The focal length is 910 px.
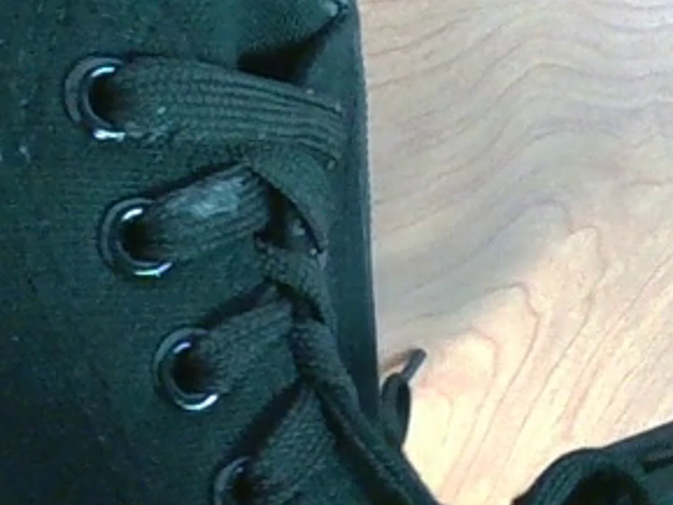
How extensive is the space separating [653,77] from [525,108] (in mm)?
127

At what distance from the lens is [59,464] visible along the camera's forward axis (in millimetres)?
99

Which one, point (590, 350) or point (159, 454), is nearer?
point (159, 454)

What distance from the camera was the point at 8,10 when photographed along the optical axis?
99 mm

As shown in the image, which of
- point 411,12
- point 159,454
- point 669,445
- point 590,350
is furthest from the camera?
point 590,350

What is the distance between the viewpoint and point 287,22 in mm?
131

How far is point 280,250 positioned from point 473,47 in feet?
0.536

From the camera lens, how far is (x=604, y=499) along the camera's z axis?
5.53 inches

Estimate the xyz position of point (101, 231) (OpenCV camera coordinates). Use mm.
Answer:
(-26, -2, 102)

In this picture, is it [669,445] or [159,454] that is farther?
[669,445]

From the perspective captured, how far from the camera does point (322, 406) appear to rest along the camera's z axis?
0.118 metres

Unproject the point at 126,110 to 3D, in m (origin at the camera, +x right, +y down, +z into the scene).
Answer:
(-0.024, -0.016, 0.102)

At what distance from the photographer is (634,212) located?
35.4 centimetres

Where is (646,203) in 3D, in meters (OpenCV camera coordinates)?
(0.123, -0.019, 0.365)

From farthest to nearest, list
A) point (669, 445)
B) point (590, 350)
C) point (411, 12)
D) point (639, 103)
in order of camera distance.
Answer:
point (639, 103), point (590, 350), point (411, 12), point (669, 445)

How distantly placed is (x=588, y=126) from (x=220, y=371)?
0.250 m

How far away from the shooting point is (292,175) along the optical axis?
0.406 ft

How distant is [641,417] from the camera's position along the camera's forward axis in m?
0.339

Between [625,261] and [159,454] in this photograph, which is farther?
[625,261]

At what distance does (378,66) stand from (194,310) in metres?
0.132

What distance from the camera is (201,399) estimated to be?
10.6 cm

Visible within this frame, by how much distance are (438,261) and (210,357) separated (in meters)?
0.138
